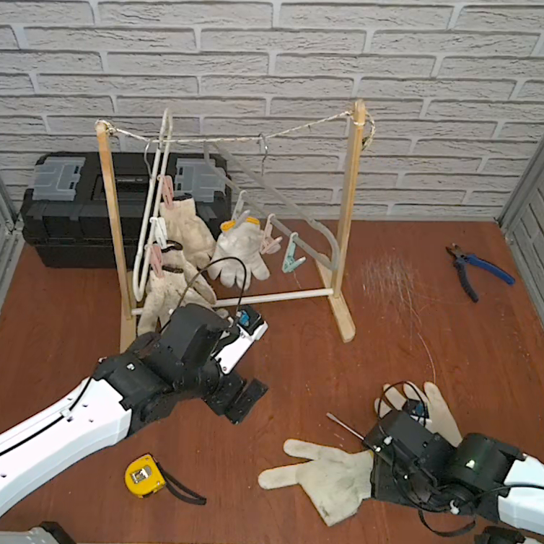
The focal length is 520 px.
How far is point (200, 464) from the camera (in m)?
0.881
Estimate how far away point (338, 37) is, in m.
0.939
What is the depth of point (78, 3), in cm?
89.6
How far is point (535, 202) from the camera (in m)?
1.174
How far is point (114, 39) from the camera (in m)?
0.945
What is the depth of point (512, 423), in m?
0.922
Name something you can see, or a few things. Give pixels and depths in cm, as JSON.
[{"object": "black plastic toolbox", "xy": [63, 218], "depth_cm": 100.5}, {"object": "blue handled pliers", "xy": [462, 260], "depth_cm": 114.7}, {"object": "yellow tape measure", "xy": [144, 475], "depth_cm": 83.3}]
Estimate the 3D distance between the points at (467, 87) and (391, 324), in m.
0.484
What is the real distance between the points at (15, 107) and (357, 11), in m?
0.681
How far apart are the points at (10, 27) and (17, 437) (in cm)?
75.8
